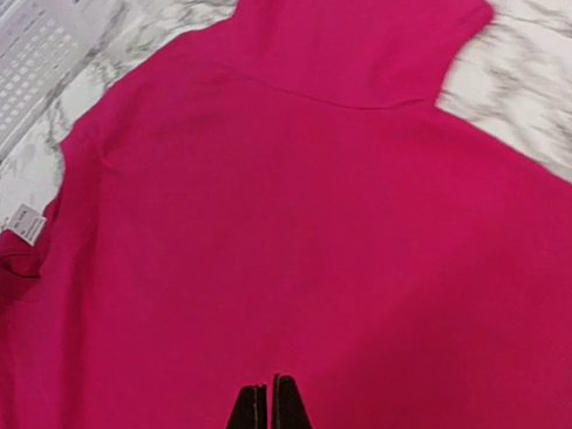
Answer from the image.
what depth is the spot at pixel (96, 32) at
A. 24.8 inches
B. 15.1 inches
B.
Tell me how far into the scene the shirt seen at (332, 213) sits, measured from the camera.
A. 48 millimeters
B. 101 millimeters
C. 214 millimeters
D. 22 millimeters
C.
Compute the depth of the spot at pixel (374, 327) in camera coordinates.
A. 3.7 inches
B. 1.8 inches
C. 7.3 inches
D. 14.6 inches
C.
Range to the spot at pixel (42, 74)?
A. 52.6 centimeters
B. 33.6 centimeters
B.
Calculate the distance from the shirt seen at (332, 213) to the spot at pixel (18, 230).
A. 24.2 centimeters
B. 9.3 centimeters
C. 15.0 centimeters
A.
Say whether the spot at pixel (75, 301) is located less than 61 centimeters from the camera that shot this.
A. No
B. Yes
B.
